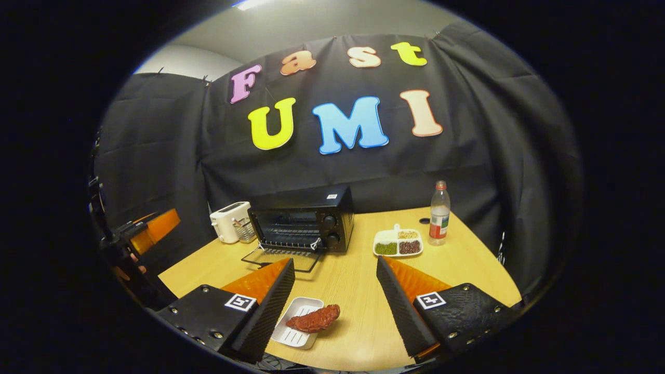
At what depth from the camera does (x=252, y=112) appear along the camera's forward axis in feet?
2.70

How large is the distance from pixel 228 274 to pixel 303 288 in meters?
0.29

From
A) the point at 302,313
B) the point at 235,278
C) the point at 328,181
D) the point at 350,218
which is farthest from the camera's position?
the point at 328,181

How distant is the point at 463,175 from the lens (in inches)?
25.61

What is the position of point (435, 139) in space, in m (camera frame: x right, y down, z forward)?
(0.489, -0.276, 0.665)

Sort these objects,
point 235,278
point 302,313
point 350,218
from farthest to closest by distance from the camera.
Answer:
point 350,218 > point 235,278 > point 302,313

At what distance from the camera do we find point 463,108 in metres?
0.58

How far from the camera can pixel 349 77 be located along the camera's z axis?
0.69 metres

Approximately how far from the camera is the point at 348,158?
0.78 m

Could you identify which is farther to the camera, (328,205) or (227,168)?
(227,168)

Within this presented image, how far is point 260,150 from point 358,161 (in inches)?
21.71

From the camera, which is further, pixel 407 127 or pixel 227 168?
pixel 227 168

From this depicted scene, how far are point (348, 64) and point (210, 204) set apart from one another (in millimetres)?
1354

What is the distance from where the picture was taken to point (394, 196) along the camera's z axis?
0.77 m

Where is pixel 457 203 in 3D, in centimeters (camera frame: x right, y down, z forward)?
(62.5, 7.7, 67.8)

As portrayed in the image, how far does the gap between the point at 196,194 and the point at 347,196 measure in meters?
1.09

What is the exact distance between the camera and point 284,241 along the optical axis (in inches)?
21.97

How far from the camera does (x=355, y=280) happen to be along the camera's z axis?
0.36 m

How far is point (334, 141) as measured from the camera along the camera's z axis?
781mm

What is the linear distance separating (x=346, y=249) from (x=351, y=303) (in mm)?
222

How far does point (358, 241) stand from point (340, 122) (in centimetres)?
61.7

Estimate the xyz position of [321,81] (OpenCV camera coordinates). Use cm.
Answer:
(-6.9, -66.8, 72.4)

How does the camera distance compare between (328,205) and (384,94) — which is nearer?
(328,205)
